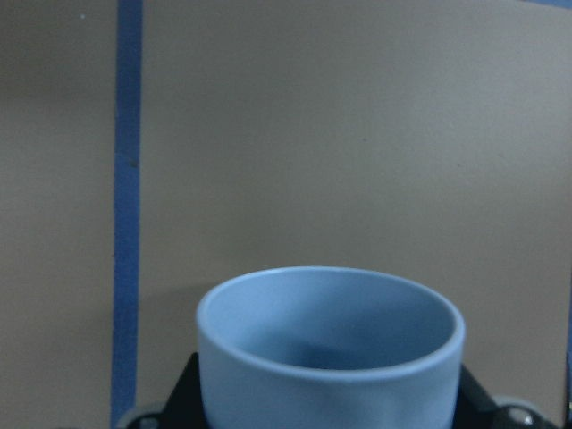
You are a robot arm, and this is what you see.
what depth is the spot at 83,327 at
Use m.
About 0.176 meters.

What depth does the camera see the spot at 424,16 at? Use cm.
About 20.5 centimeters.

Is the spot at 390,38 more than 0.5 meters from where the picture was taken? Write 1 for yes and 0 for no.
0

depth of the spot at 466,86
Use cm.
About 21.2 centimeters.

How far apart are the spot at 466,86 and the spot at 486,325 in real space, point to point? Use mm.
About 126 millimeters.

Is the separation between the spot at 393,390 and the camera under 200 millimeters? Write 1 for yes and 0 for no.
1

